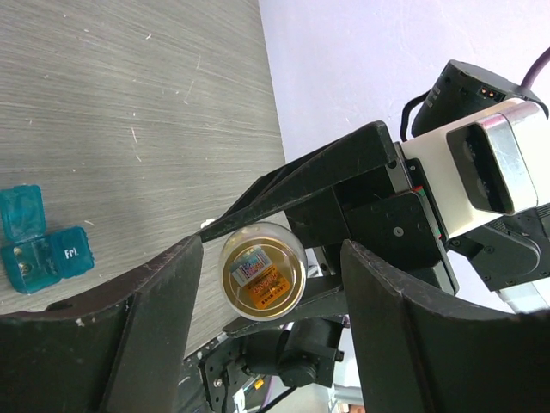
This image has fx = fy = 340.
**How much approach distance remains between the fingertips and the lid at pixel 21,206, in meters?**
0.072 meters or so.

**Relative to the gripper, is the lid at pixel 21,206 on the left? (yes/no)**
yes

